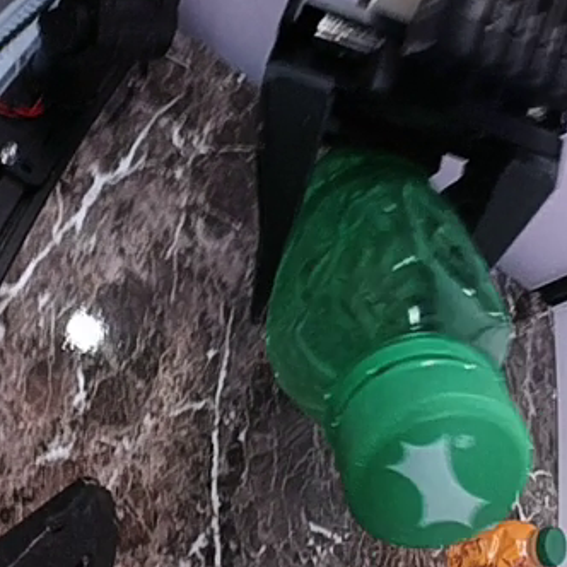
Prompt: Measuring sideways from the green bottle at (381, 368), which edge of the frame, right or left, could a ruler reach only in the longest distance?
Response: Left

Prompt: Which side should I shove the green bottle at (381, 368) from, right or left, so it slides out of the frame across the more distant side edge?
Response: Right

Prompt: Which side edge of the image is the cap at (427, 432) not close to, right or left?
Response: Left

